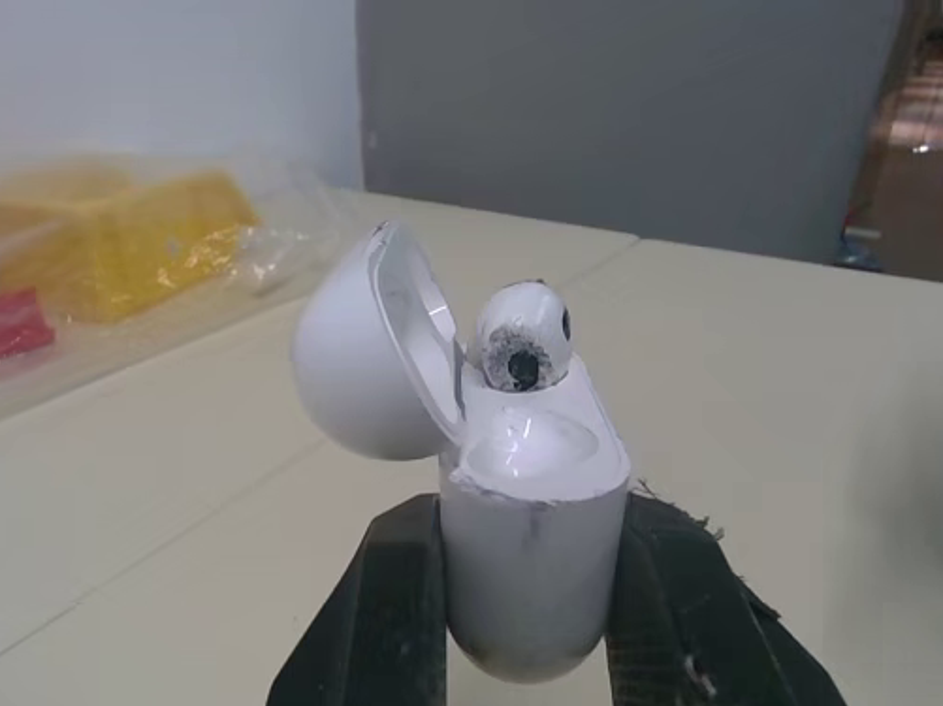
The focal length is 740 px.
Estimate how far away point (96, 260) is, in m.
0.46
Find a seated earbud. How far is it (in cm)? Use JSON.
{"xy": [526, 353], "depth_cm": 8.1}
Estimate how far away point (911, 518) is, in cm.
29.2
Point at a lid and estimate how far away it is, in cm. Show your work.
Position in the image: (375, 339)
Endpoints: (350, 253), (401, 457)
Span in the image = sqrt((401 - 350)^2 + (457 - 253)^2) = 210 px
True span ≈ 2.2 cm
Depth = focal length * true span / span in the image = 740 * 2.2 / 210 = 7.8 cm
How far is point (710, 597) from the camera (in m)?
0.07
